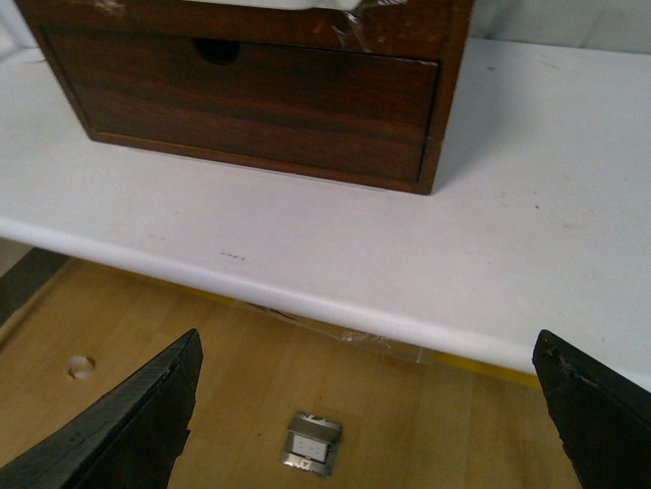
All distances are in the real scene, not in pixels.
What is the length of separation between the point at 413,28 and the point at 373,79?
42 mm

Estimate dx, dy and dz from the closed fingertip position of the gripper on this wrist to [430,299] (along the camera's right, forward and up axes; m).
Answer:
(0.065, 0.179, -0.012)

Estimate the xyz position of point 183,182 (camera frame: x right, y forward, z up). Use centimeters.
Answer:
(-12.9, 36.8, 6.0)

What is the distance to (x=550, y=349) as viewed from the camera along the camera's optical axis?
9.3cm

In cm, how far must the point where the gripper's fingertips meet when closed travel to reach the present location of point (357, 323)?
17.8

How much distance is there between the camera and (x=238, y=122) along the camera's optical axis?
1.120ft

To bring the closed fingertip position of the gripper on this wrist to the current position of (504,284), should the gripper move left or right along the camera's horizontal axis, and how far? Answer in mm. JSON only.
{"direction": "right", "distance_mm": 119}

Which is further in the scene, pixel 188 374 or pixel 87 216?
pixel 87 216

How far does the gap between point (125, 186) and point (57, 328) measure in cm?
108.7

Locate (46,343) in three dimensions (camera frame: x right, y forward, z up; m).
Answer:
(-0.818, 1.173, -0.276)

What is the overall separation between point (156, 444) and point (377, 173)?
0.29 meters

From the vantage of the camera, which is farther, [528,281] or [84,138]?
[84,138]

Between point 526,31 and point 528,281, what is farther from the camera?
point 526,31

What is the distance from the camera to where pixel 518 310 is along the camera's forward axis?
273 millimetres

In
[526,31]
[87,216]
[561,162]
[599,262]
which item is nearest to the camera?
[599,262]

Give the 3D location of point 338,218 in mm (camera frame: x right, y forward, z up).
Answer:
(10, 332, 25)

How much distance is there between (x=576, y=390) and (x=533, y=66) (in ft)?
1.74

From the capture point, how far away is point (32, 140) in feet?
1.39

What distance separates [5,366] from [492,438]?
1312 millimetres

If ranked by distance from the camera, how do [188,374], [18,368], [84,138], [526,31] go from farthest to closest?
[18,368], [526,31], [84,138], [188,374]

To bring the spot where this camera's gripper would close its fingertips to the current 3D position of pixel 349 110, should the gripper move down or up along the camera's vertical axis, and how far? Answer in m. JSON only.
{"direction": "up", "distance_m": 0.126}

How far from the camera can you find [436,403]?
1.00 m

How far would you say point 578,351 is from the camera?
89mm

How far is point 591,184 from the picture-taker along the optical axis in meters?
0.36

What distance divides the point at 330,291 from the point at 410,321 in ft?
0.19

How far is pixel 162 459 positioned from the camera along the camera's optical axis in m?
0.08

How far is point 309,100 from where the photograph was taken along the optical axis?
305 millimetres
